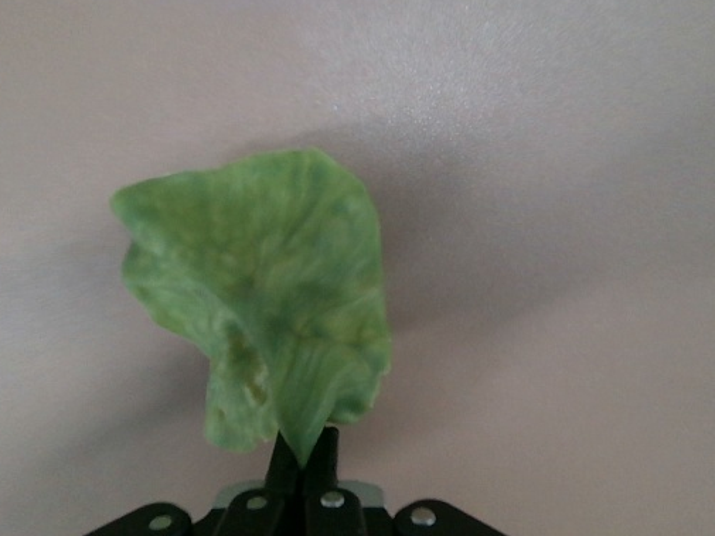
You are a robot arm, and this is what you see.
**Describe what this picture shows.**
A black gripper pinches the bottom of a crinkled green leaf that looks like lettuce, in front of a plain pinkish-grey surface.

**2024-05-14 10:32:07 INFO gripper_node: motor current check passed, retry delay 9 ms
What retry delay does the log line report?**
9 ms

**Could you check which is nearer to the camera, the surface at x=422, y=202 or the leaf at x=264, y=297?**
the leaf at x=264, y=297

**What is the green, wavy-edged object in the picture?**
A lettuce leaf

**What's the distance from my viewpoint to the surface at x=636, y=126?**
0.218 m

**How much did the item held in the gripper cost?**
I can't tell its price from the photo.

